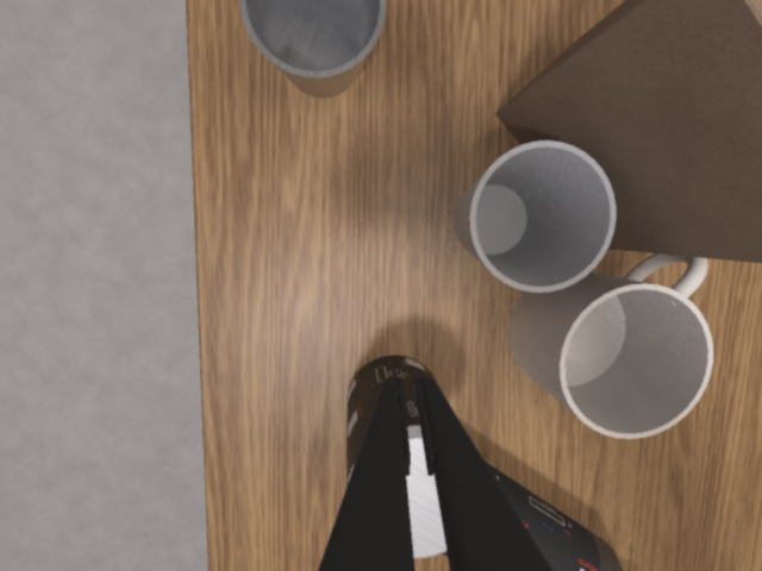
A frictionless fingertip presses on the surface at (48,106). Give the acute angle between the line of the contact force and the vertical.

around 0 degrees

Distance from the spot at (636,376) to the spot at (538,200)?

around 13.5cm

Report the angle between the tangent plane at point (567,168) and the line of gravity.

around 8 degrees

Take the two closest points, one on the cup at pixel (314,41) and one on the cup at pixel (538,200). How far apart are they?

around 8.1cm

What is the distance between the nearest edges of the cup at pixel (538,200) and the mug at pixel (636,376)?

around 1.7cm

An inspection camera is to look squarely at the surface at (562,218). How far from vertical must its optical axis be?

around 82 degrees

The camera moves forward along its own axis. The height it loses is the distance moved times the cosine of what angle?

around 9 degrees

